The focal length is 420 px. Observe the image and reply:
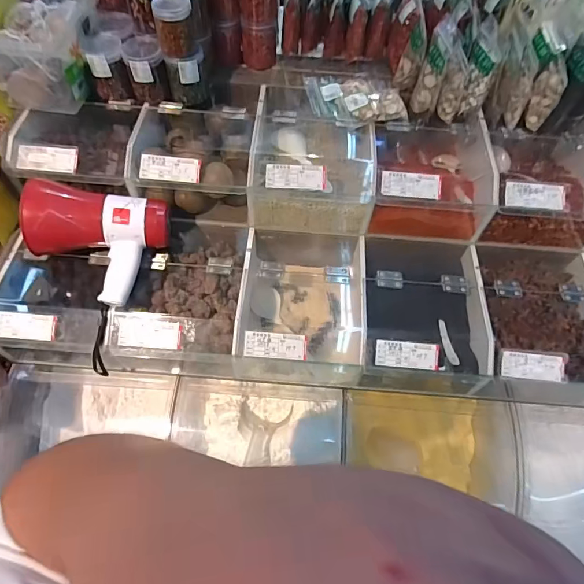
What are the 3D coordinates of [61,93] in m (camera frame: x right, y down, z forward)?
(-0.373, -0.322, 0.683)

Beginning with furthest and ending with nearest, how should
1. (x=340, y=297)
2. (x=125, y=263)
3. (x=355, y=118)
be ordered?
(x=340, y=297) > (x=355, y=118) > (x=125, y=263)

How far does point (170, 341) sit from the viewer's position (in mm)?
650

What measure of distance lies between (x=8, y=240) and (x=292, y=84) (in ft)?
1.85

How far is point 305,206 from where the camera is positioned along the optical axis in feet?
2.35

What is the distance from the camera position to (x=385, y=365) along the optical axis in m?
0.65

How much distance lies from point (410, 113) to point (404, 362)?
1.426ft

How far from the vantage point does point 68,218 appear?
66.9 centimetres

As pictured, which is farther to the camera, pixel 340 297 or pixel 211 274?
pixel 340 297

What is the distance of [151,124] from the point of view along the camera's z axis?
2.433 ft

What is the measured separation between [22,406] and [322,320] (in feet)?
1.86

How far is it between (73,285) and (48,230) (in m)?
0.11

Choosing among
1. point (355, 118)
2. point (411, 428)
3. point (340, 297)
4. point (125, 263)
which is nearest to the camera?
point (125, 263)

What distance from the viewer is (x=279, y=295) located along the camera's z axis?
802 mm

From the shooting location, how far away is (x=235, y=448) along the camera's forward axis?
0.79 metres

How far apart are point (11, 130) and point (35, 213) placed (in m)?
0.17

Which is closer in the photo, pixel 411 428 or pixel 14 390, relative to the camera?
pixel 14 390

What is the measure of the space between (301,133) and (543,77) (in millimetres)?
410

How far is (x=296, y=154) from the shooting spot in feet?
2.57

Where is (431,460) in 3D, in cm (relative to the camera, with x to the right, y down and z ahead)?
(32.0, 38.6, 96.6)

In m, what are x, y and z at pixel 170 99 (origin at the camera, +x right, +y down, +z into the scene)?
(-0.212, -0.336, 0.735)

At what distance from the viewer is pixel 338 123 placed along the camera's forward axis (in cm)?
73.4
